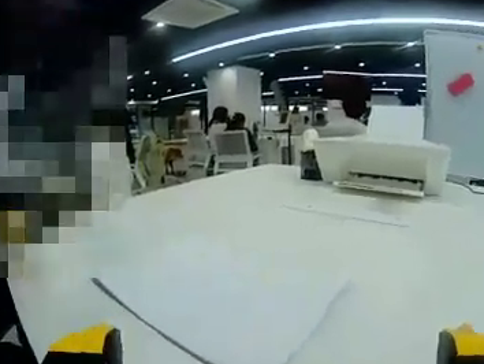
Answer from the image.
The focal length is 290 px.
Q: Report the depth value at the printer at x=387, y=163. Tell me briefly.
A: The printer at x=387, y=163 is at a depth of 77.0 cm.
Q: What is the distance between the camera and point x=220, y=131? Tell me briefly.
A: The z-distance from the camera to point x=220, y=131 is 326.1 cm.
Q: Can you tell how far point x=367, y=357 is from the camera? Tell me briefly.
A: Judging by eye, point x=367, y=357 is 19.3 cm from the camera.
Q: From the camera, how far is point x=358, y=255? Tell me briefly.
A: The camera sees point x=358, y=255 at a depth of 38.8 cm.
